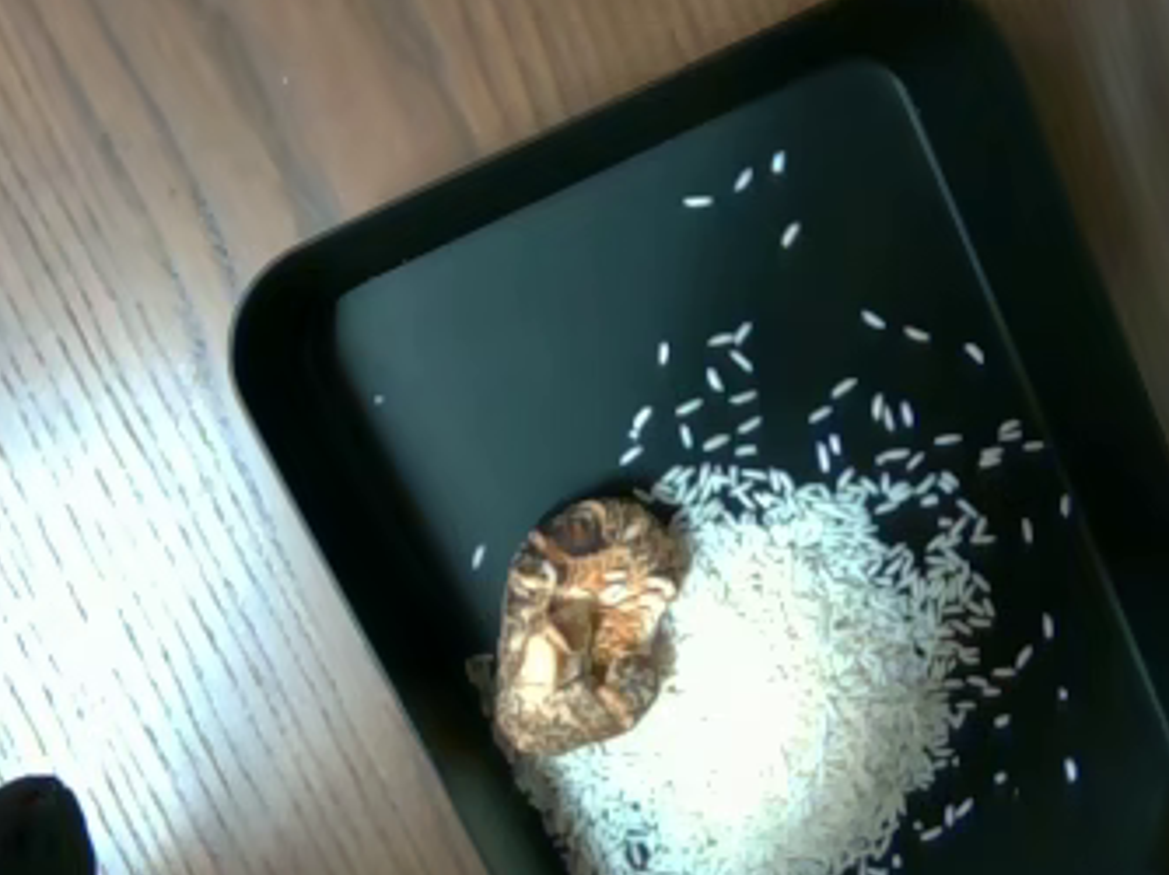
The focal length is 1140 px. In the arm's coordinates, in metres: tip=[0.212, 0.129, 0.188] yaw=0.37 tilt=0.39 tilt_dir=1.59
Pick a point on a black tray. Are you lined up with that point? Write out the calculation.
Black tray: at (453, 334)
Spot straight below the gripper: (515, 490)
Gap right in the picture ≈ -0.015 m
Gap up in the picture ≈ 0.040 m
Picture right, in the arm's axes = (cos(yaw), sin(yaw)) = (cos(0.37), sin(0.37)) = (0.932, 0.362)
Picture up, in the arm's axes = (-sin(yaw), cos(yaw)) = (-0.362, 0.932)
Move = gap right × picture right + gap up × picture up = -0.015 × (0.932, 0.362) + 0.040 × (-0.362, 0.932) = (-0.028, 0.032) m
New position = tip + move = (0.212, 0.129) + (-0.028, 0.032) = (0.184, 0.161) m
Distance to move = √((-0.028)² + 0.032²) = 0.043 m
Lined up (within 0.02 m)? 0.043 ≥ 0.02, so no
